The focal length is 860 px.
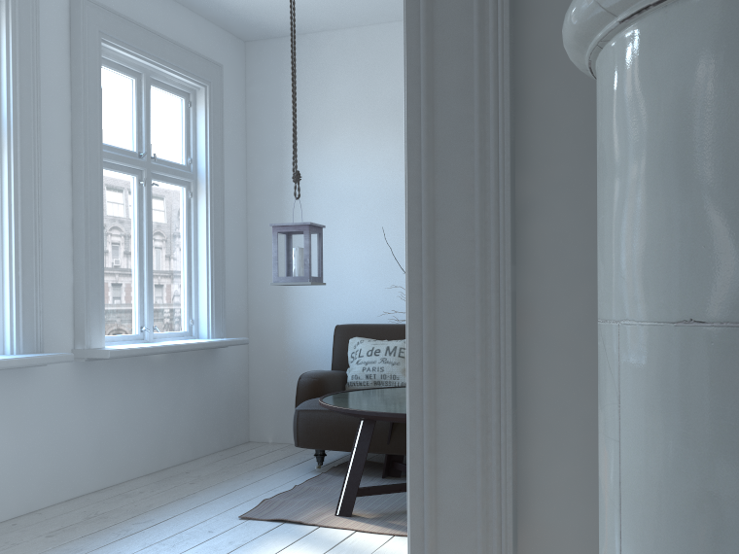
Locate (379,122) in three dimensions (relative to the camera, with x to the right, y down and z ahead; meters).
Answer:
(0.07, -1.02, 5.75)

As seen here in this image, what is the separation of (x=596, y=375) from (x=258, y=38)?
5125mm

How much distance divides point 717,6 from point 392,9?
4900 millimetres

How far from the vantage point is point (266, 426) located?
5972 mm

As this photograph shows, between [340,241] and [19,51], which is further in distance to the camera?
[340,241]

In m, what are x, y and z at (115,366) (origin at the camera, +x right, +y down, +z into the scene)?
(-1.37, 0.49, 4.61)

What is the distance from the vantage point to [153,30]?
194 inches

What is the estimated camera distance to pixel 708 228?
0.81 meters

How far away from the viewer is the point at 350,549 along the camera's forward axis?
11.0 feet

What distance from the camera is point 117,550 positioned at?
3335 millimetres

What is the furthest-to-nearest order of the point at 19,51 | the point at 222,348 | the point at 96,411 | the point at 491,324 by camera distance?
1. the point at 222,348
2. the point at 96,411
3. the point at 19,51
4. the point at 491,324

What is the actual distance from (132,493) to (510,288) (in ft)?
11.5

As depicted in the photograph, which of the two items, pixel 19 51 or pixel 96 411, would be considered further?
pixel 96 411

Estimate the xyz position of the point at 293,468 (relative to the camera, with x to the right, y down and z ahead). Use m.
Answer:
(-0.45, 1.13, 5.00)

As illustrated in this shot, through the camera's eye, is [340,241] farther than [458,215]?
Yes

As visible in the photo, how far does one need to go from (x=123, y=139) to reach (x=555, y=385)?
3.98m

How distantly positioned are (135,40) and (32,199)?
4.16 ft

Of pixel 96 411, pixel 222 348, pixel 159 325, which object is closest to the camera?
pixel 96 411

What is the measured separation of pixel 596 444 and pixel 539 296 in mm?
251

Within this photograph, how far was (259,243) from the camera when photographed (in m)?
6.03

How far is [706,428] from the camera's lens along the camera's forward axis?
2.64 ft

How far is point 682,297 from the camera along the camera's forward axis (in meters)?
0.84

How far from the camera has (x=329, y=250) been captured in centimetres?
585
